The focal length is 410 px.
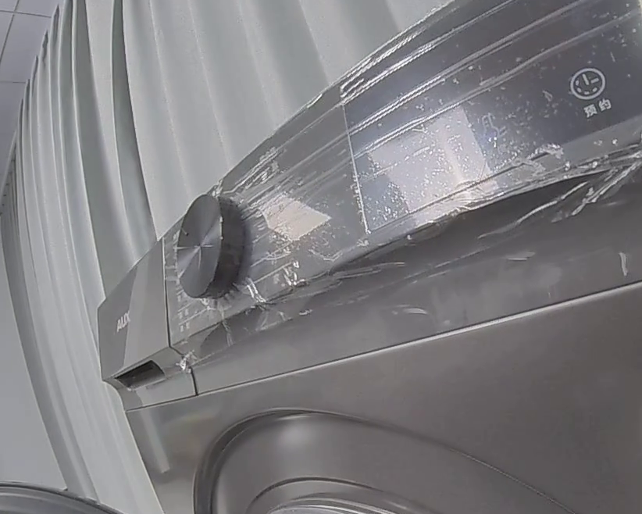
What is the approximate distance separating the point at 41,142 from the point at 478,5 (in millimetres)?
2191

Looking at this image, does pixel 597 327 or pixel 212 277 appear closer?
pixel 597 327

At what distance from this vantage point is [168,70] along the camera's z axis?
1.211 meters

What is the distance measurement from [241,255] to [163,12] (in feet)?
4.584

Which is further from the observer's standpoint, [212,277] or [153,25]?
[153,25]

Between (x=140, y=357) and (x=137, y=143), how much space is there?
126.5 cm

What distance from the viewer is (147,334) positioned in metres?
0.313

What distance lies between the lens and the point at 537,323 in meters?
0.122

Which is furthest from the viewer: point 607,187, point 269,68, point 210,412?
point 269,68

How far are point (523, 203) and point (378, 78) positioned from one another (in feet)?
0.274

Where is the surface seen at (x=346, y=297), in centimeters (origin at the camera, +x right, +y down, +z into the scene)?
(1.1, 1.7, 17.4)

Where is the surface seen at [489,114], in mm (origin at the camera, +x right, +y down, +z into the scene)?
(54, -49, 126)

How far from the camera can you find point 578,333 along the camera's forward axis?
11.3cm

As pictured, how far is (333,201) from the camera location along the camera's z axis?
0.570ft

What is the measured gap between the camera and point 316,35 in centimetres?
86.1

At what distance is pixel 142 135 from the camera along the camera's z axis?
1.309 metres

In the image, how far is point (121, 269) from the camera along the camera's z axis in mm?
1351

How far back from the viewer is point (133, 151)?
54.75 inches

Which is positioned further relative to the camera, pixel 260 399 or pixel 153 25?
pixel 153 25

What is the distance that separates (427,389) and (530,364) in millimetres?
44

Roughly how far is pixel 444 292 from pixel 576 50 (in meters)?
0.093

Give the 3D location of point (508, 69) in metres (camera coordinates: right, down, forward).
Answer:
(0.060, -0.064, 0.122)

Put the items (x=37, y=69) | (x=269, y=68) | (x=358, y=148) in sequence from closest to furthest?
(x=358, y=148) → (x=269, y=68) → (x=37, y=69)
